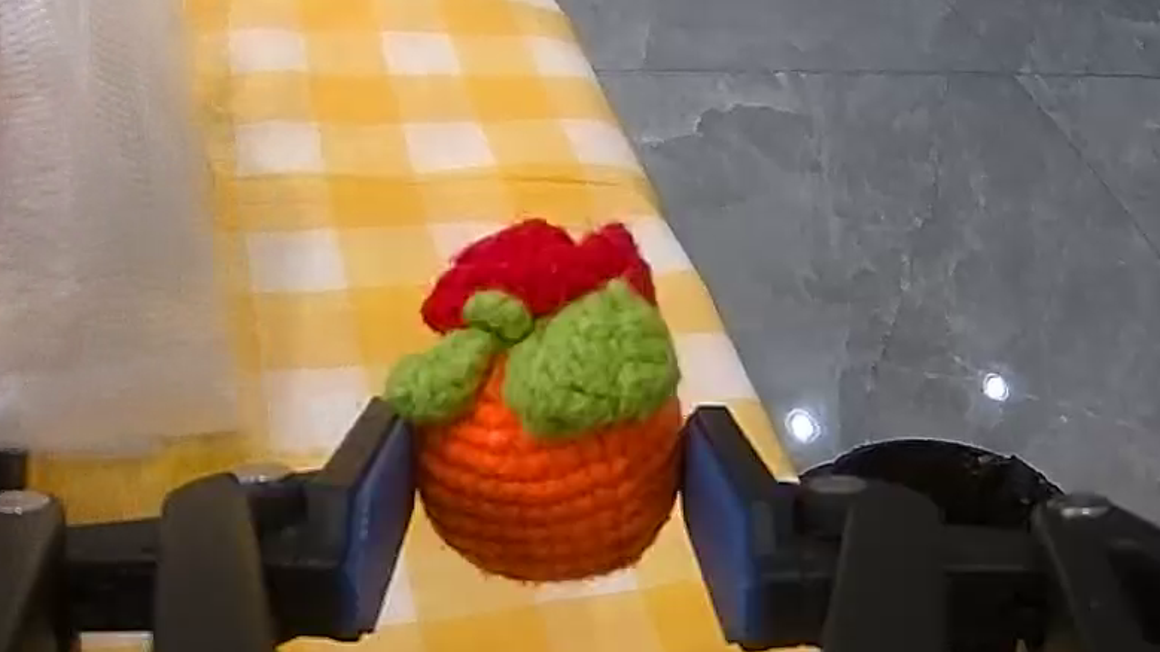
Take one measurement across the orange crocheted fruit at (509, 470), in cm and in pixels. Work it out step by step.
Real size ≈ 2.9 cm
Edge pixels: (417, 452), (671, 503)
Size in the image = √((671 − 417)² + (503 − 452)²) = 259 px
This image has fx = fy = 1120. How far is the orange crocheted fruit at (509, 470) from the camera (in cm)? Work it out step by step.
Depth = focal length × real size / size in the image = 1120 × 2.9 / 259 = 12.5 cm
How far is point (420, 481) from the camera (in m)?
0.122
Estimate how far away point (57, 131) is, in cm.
22.1
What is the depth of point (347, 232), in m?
0.354
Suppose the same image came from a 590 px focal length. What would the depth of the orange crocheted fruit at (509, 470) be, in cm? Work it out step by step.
Depth = focal length × real size / size in the image = 590 × 2.9 / 259 = 6.6 cm
